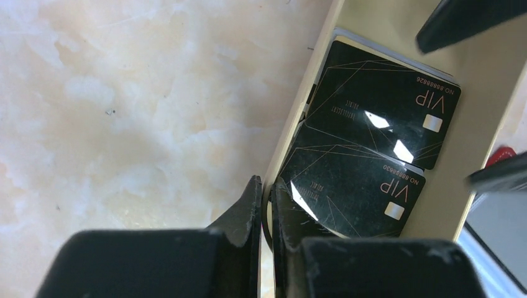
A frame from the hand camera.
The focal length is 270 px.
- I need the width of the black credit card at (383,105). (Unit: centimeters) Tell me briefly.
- About 5.2cm, judging by the image.
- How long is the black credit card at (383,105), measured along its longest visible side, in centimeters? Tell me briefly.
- My estimate is 8.4cm.
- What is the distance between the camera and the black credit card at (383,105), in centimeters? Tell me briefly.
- 15.9cm.
